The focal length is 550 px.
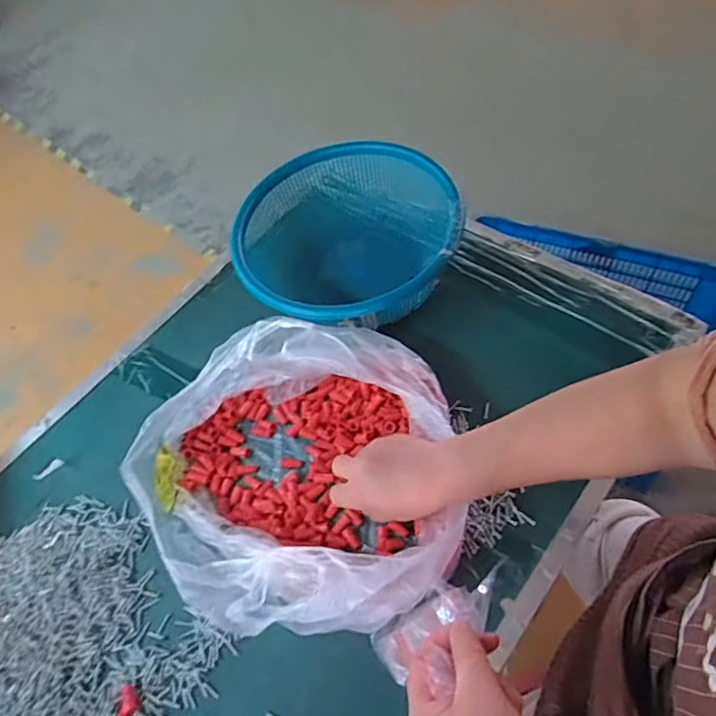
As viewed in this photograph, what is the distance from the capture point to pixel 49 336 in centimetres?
191.6

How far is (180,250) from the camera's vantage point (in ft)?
6.559

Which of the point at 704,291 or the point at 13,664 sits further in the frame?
the point at 704,291

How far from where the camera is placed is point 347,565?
1.580 ft

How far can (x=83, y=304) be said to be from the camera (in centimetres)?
194.9

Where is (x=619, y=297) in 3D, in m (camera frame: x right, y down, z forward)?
(0.335, -0.078, 0.698)

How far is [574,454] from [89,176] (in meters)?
2.456

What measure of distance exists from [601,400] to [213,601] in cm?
38.6

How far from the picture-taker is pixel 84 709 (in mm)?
521

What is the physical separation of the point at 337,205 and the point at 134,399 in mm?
411

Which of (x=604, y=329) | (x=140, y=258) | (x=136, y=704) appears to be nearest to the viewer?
(x=136, y=704)

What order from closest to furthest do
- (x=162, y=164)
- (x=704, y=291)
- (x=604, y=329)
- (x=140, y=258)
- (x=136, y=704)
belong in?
(x=136, y=704) → (x=604, y=329) → (x=704, y=291) → (x=140, y=258) → (x=162, y=164)

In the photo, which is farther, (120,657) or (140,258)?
(140,258)

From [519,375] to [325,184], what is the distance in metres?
0.403

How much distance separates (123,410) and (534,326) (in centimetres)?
53.7

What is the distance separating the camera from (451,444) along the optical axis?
19.29 inches

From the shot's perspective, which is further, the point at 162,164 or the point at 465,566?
the point at 162,164

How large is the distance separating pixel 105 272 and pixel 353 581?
181.8cm

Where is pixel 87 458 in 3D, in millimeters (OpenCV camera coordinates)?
(-335, 124, 676)

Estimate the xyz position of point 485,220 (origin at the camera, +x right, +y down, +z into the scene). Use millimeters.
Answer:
(326, -353, 1398)

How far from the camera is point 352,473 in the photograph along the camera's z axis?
53.9 centimetres

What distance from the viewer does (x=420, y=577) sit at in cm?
49.4

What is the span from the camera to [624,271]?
4.374ft
